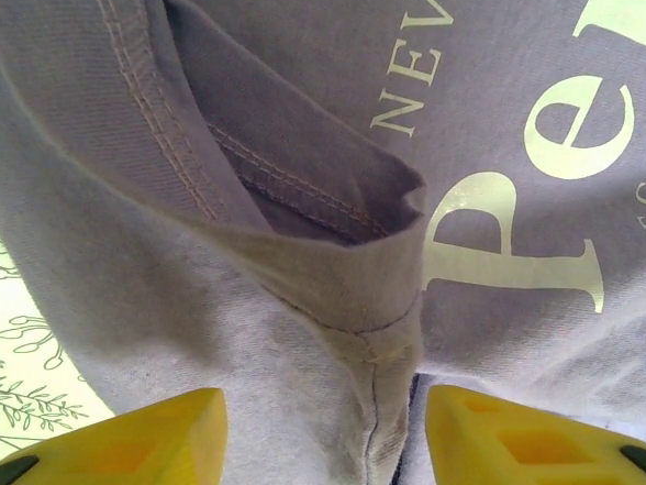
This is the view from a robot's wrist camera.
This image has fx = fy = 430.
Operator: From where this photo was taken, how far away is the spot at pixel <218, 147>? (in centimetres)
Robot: about 9 centimetres
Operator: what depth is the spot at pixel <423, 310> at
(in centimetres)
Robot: about 11 centimetres
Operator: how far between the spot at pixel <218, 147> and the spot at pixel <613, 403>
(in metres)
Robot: about 0.15 metres
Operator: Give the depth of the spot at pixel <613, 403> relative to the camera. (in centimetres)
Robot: about 15 centimetres
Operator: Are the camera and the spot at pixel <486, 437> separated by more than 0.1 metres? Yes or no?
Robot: no
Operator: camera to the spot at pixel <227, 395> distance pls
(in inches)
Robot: about 4 inches
